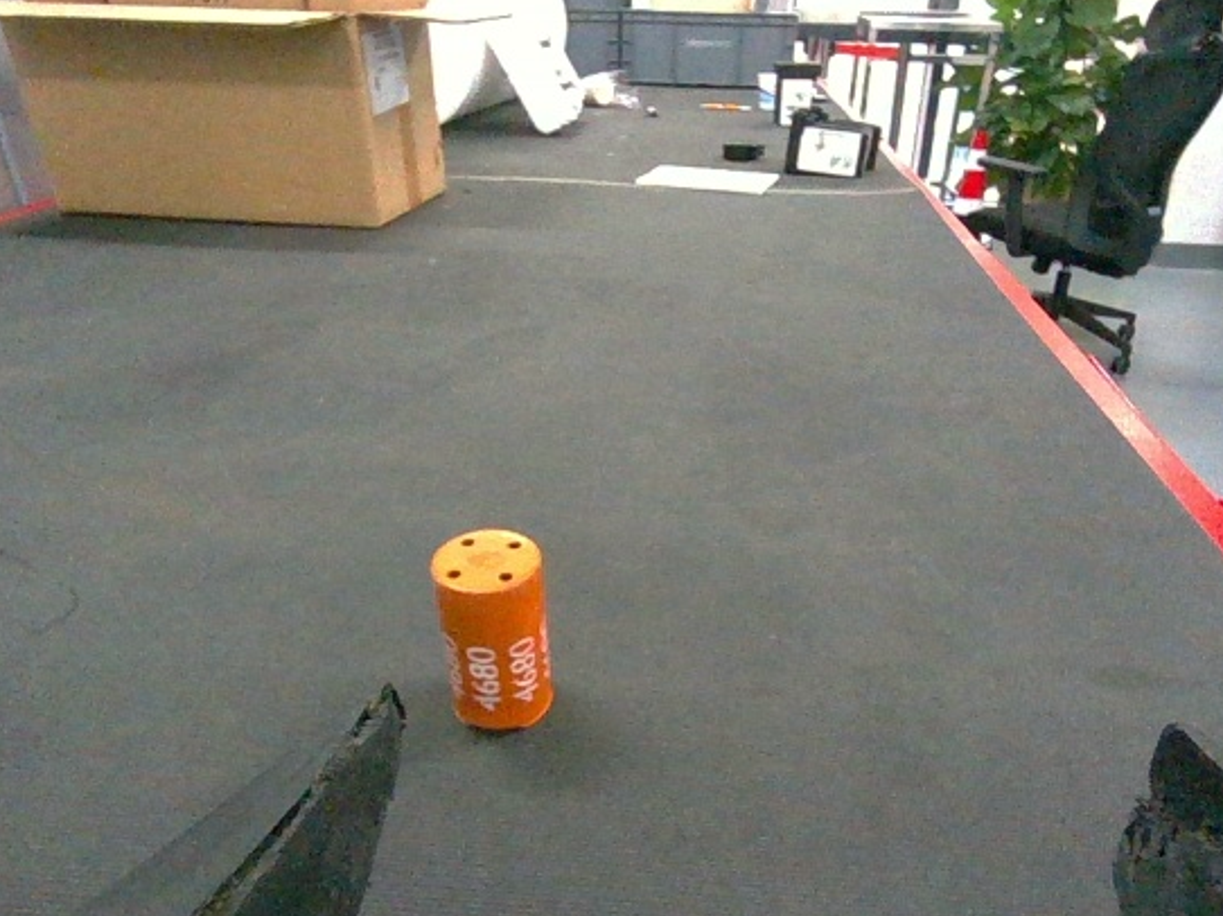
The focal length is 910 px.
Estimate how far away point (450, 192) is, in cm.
136.2
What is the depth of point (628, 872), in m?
0.342
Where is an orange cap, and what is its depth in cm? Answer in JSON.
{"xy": [495, 628], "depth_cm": 36.5}
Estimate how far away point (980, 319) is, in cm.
92.0
